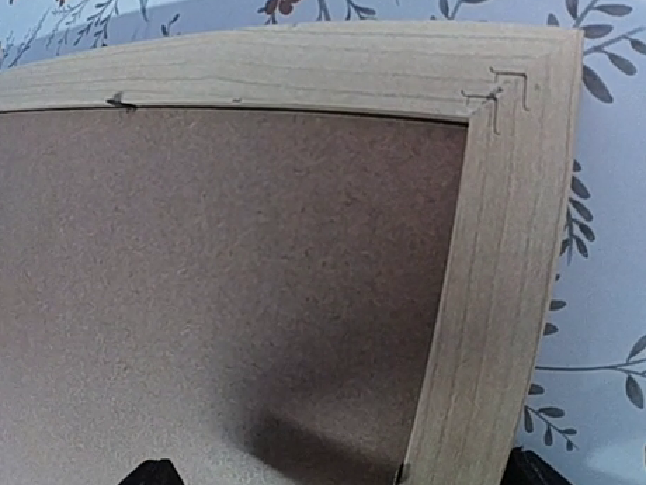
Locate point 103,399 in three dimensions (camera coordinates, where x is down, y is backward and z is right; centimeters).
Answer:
(5.2, -14.1, -7.3)

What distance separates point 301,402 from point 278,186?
0.050m

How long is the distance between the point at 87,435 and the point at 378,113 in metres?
0.143

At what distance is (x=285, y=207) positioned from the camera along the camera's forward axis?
10.8 cm

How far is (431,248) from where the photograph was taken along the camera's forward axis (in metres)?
0.092

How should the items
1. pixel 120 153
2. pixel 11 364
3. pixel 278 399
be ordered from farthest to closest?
1. pixel 11 364
2. pixel 120 153
3. pixel 278 399

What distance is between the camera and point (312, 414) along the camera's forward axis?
105mm

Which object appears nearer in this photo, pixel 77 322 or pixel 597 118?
pixel 597 118

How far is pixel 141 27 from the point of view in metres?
0.154

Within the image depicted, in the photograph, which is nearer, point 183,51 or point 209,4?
point 183,51

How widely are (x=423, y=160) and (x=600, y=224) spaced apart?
0.039 m

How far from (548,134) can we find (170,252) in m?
0.097

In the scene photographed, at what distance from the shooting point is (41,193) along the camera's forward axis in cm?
15.7

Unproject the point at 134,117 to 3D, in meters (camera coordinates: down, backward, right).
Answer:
(-0.037, -0.131, -0.056)

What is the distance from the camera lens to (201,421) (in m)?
0.121

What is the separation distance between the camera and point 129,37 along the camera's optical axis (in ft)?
0.516

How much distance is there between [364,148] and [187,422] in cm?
8.7

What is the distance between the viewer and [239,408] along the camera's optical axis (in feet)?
0.377

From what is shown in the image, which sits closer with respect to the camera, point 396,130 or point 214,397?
point 396,130

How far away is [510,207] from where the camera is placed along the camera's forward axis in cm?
8.1

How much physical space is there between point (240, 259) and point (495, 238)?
60 millimetres

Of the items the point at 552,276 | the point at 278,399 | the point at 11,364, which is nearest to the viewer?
the point at 552,276

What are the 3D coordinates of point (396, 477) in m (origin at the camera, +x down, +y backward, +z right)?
(0.050, -0.094, 0.016)
